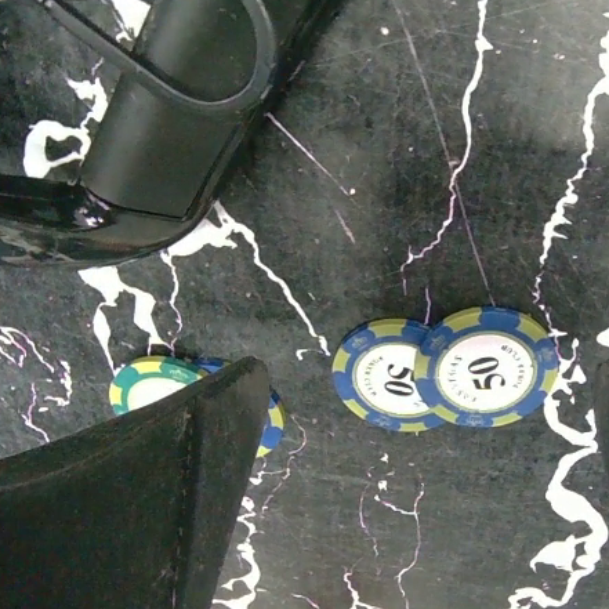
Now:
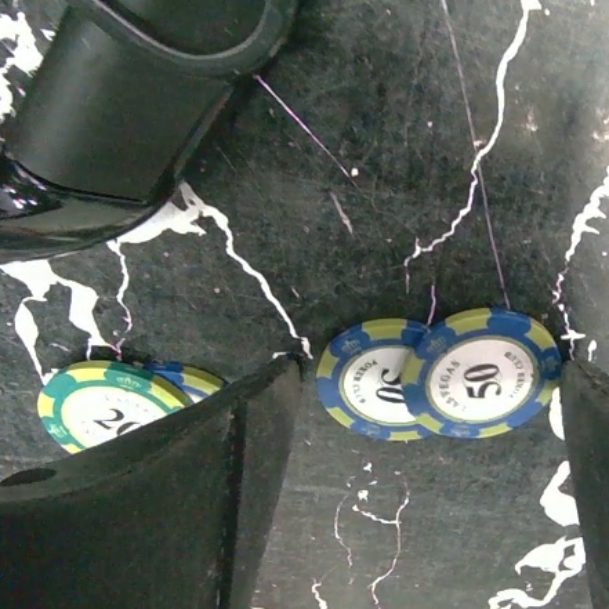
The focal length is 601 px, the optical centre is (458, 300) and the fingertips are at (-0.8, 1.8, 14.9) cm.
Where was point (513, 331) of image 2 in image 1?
[504, 326]
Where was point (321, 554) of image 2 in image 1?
[349, 543]
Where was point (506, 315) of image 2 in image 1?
[496, 312]
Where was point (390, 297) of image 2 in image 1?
[391, 299]
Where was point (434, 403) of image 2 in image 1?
[445, 395]
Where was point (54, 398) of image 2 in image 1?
[121, 388]
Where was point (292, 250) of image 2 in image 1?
[306, 259]
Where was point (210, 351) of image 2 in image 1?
[245, 348]
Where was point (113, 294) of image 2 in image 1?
[167, 299]
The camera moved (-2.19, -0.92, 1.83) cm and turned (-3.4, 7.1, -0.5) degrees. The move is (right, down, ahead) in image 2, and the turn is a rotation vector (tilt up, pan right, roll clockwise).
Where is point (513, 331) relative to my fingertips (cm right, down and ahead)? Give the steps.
In image 1: (504, 326)
Lens distortion: small
Corrected for the turn = (504, 326) rotated by (3.4, -7.1, 0.5) degrees = (429, 290)
Parallax in x = 429 − 513 = -84 px
Pixels from centre = 429 − 458 = -29 px
Depth = (focal length × move right − pixels from centre × move ahead) ÷ parallax = (601 × (-2.19) − (-29) × 1.83) ÷ (-84) = (-1316.19 − (-53.07)) ÷ (-84) = -1263.12 ÷ (-84) = 15.0 cm
Right of the camera = (x − centre x) × depth ÷ focal length = (513 − 458) × 15.0 ÷ 601 = 1.4 cm
Down from the camera = (y − centre y) × depth ÷ focal length = (331 − 300) × 15.0 ÷ 601 = 0.8 cm
From the fingertips = (right, down, depth) − fingertips = (1.4, 0.8, 15.0) − (-0.8, 1.8, 14.9) = (2.2, -1.0, 0.1) cm
Between the fingers? maybe
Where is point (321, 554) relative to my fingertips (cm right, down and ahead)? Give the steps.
In image 1: (349, 543)
Lens distortion: small
Corrected for the turn = (349, 543) rotated by (3.4, -7.1, 0.5) degrees = (271, 508)
Parallax in x = 271 − 321 = -50 px
Pixels from centre = 271 − 458 = -187 px
Depth = (focal length × move right − pixels from centre × move ahead) ÷ parallax = (601 × (-2.19) − (-187) × 1.83) ÷ (-50) = (-1316.19 − (-342.21)) ÷ (-50) = -973.98 ÷ (-50) = 19.5 cm
Right of the camera = (x − centre x) × depth ÷ focal length = (321 − 458) × 19.5 ÷ 601 = -4.4 cm
Down from the camera = (y − centre y) × depth ÷ focal length = (554 − 300) × 19.5 ÷ 601 = 8.2 cm
From the fingertips = (right, down, depth) − fingertips = (-4.4, 8.2, 19.5) − (-0.8, 1.8, 14.9) = (-3.6, 6.4, 4.6) cm
Between the fingers? no
